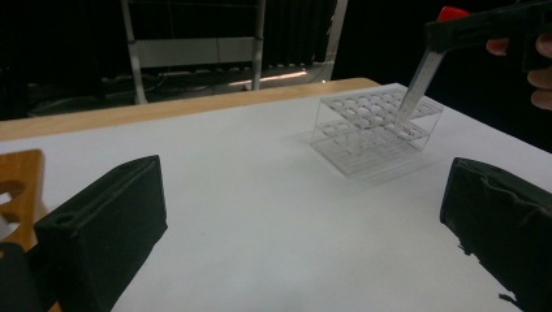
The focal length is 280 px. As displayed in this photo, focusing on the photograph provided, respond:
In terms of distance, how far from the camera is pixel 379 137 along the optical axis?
1.427ft

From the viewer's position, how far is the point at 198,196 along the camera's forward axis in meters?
0.298

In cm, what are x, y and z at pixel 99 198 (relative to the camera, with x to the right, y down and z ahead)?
(-4.0, 0.9, 6.4)

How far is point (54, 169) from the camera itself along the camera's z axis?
30.6 cm

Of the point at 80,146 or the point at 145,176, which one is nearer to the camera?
the point at 145,176

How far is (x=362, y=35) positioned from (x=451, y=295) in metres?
1.365

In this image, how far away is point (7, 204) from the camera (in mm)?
158

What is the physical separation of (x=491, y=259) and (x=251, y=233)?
0.216 meters

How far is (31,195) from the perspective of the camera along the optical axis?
0.546ft

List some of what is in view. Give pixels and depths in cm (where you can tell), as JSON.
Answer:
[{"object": "clear rack", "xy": [374, 133]}, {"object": "tube", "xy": [417, 81], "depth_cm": 26.6}]

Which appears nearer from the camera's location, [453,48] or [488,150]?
[453,48]

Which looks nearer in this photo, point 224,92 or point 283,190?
point 283,190

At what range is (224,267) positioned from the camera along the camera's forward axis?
235 mm

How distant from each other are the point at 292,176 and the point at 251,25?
2108 mm

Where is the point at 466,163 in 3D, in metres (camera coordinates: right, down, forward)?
(0.054, 0.002, 0.079)

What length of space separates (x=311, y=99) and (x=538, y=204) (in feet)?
1.619

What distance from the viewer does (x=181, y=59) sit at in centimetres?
171.3

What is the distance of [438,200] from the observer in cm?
33.6
